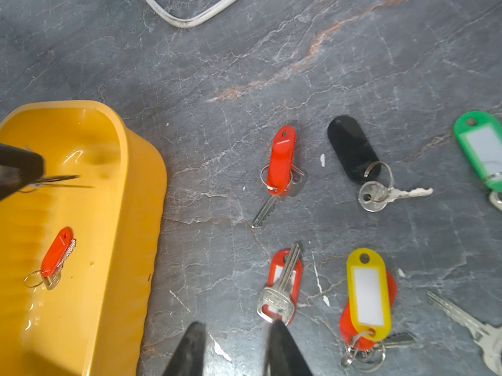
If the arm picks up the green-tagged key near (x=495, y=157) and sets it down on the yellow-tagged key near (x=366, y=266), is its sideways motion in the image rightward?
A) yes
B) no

B)

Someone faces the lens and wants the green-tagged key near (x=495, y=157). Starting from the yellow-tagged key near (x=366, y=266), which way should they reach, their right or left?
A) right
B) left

B)

